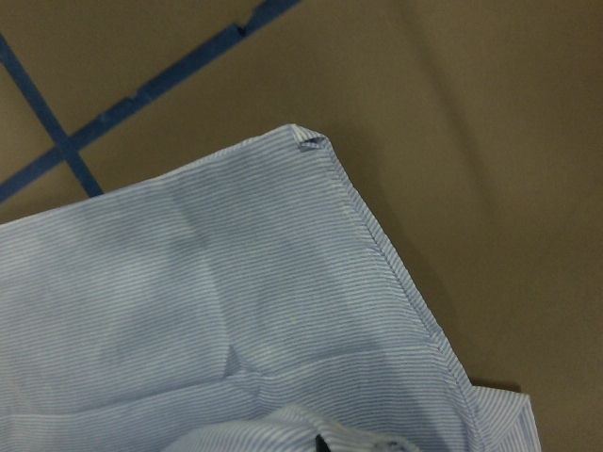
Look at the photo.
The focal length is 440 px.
range to the spot at (434,315): 9.4 inches
range to the spot at (464,372): 9.4 inches
range to the spot at (177,30): 9.2 inches
range to the spot at (40,215): 10.2 inches
range to the spot at (524,141): 8.6 inches
range to the spot at (341,366): 9.6 inches
the spot at (99,401) distance to camera: 10.9 inches
